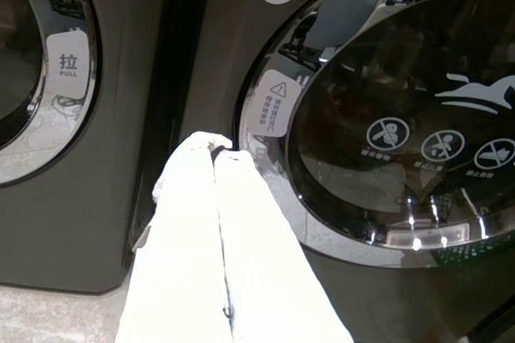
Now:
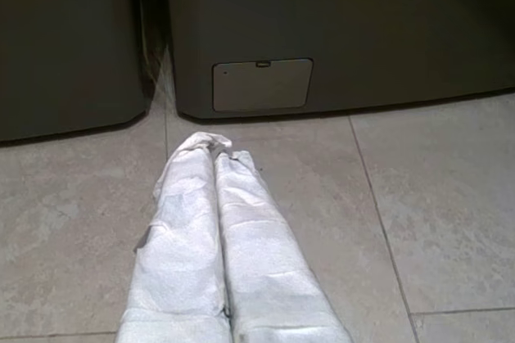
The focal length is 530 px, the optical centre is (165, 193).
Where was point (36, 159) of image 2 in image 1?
[12, 304]
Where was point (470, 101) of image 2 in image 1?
out of view
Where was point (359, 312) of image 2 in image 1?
out of view
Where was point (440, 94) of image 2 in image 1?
[367, 340]
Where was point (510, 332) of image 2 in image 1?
out of view
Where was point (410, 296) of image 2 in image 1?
out of view
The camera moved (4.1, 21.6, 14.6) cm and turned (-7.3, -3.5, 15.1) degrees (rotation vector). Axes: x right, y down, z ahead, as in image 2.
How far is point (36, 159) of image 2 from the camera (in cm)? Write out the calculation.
Match in image 1: (12, 304)
Lens distortion: small
With the camera's turn undone = (12, 304) rotated by (7.3, 3.5, -15.1) degrees = (73, 265)
Parallax in y = 265 - 159 = 106 px
Pixels from centre = 265 - 193 = 72 px
Depth = (focal length * move down - pixels from centre * move ahead) / parallax = (530 * 21.6 - 72 * 14.6) / 106 = (11448 - 1051.2) / 106 = 10396.8 / 106 = 98.1 cm
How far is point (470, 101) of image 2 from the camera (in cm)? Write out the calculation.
Match in image 1: out of view, so can't triangulate
Depth by eye: about 96.0 cm
